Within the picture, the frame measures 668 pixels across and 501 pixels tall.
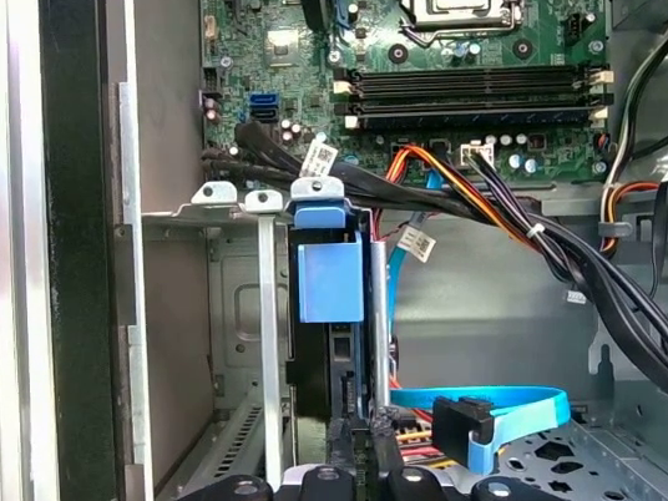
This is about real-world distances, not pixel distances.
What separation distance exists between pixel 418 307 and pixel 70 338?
21.8cm

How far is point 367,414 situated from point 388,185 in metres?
0.114

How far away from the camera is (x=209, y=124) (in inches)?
11.84

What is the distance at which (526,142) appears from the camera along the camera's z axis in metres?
0.293

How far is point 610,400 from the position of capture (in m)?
0.314

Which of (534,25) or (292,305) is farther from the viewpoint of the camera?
(534,25)

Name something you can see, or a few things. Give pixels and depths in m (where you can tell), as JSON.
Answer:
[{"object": "disk", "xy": [330, 282], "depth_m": 0.164}, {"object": "blue flat cable", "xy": [534, 418]}]

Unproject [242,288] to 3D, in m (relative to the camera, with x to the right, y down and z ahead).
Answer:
(-0.060, 0.025, 0.321)

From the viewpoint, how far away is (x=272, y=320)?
0.166 metres

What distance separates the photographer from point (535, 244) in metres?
0.246

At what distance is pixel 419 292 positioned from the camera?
12.59 inches

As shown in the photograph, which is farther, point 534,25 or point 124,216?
point 534,25

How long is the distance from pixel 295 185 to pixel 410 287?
0.176 m

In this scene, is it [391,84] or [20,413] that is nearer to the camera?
[391,84]

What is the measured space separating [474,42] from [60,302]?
0.868 ft

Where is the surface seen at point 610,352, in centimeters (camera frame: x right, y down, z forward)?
(14.5, 5.3, 25.8)

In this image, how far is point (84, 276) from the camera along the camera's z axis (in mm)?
148

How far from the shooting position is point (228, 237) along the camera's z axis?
0.318 meters
